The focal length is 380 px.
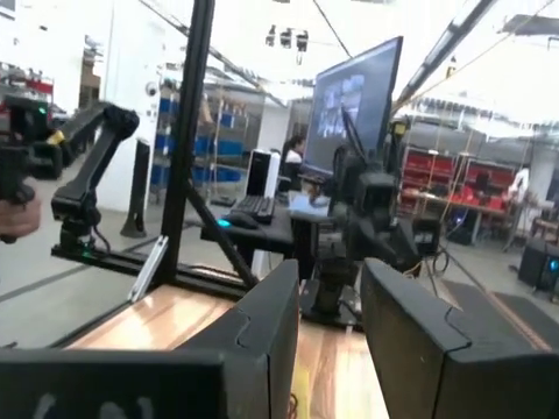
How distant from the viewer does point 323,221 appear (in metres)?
0.515

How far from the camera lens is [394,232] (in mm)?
507

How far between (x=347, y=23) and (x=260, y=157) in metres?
2.944

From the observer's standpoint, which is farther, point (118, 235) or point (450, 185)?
point (450, 185)

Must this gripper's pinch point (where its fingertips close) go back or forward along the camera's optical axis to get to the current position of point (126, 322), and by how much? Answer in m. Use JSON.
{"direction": "forward", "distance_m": 0.548}

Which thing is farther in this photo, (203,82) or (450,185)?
(450,185)

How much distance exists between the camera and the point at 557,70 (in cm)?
428.3

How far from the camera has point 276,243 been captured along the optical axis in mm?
1172

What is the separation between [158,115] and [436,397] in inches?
173.67

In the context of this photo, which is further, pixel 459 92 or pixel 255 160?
pixel 459 92

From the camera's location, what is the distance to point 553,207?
4451mm

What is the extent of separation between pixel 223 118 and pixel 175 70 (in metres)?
1.030

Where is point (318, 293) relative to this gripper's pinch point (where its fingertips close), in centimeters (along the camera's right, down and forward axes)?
(6.8, 15.9, 68.5)

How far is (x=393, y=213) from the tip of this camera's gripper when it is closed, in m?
0.451

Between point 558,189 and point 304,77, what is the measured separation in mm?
3445

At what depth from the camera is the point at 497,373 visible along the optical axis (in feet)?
0.152

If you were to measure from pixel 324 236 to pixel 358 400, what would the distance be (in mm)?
257

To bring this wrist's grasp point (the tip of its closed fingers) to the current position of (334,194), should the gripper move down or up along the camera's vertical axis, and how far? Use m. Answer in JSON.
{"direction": "up", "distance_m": 0.043}

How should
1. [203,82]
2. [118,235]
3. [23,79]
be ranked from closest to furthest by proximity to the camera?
1. [203,82]
2. [118,235]
3. [23,79]

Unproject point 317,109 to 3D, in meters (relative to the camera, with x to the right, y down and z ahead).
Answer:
(0.157, -0.409, 1.549)

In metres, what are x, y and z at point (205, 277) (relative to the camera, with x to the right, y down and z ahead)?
(-0.169, 0.156, 0.872)

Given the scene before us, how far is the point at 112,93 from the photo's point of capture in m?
3.842

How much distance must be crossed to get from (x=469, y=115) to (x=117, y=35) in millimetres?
4112

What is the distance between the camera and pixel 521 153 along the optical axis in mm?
4524

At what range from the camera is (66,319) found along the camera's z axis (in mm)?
2066

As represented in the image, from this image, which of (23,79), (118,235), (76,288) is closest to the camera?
(76,288)

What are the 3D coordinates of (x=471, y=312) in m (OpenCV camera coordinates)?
(1.734, 0.932, 3.317)
